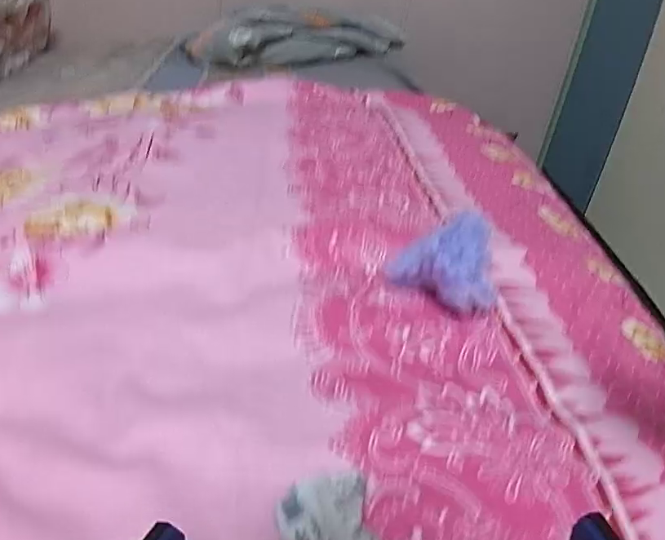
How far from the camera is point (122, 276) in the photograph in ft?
1.030

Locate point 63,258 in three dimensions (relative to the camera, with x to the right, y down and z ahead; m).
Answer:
(-0.194, -0.018, 0.327)

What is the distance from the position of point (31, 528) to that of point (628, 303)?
443 millimetres

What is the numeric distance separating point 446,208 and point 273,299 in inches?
8.24

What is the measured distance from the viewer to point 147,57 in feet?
4.022

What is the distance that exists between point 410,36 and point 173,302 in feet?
5.052

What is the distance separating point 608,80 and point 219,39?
1.170 m

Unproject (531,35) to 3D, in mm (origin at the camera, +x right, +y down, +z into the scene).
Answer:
(657, -865, 1537)

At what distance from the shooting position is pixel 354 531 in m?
0.150

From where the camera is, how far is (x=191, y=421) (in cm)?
22.3

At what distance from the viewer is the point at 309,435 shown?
220mm

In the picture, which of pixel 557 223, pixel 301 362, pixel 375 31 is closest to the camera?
pixel 301 362

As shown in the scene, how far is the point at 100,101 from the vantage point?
695mm

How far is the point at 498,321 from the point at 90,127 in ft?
1.734

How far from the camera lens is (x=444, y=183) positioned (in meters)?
0.496

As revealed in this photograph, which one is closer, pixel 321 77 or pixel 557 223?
pixel 557 223

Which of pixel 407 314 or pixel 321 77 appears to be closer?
pixel 407 314

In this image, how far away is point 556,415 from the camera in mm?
243

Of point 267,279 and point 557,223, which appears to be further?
point 557,223

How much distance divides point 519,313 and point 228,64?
959mm

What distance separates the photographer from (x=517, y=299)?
336mm

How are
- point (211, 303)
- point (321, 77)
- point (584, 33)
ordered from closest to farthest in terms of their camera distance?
1. point (211, 303)
2. point (321, 77)
3. point (584, 33)

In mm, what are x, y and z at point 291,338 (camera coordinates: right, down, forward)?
(-23, 38, 279)
